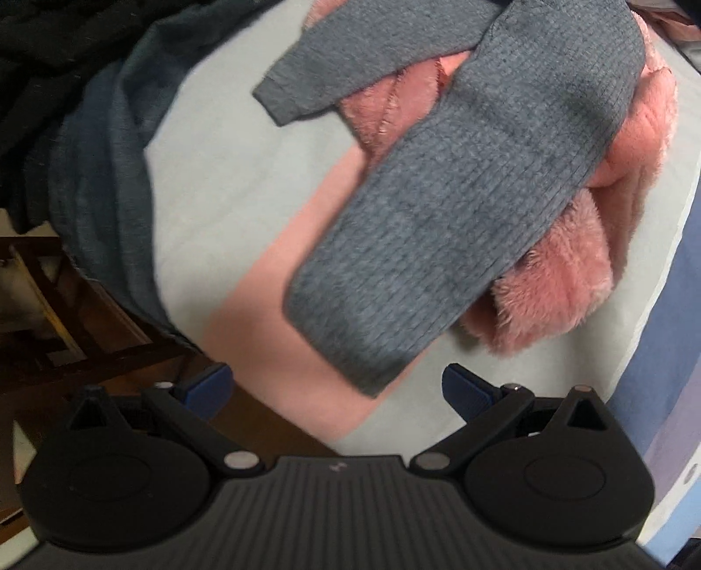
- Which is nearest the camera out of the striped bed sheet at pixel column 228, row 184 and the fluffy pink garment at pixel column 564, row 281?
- the fluffy pink garment
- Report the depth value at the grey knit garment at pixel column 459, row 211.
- ~18.8 centimetres
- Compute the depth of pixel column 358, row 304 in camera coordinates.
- ~21.2 centimetres
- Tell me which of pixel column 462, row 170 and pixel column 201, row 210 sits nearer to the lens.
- pixel column 462, row 170
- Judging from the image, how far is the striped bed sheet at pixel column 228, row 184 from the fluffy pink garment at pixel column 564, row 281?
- ~26.6 centimetres
